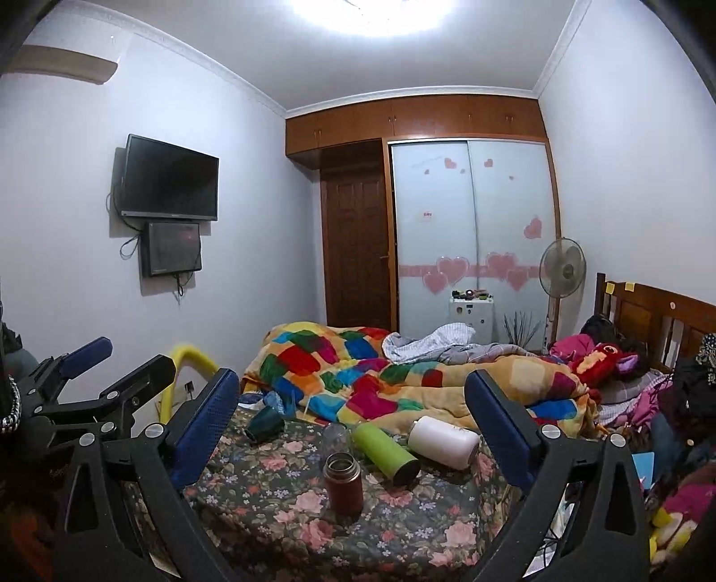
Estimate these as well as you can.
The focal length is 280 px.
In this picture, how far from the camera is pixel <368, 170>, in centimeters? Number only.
297.0
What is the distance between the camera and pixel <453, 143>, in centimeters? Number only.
208.4
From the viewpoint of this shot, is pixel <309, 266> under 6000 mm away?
yes
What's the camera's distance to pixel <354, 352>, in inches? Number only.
52.0
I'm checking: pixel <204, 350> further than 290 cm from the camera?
no
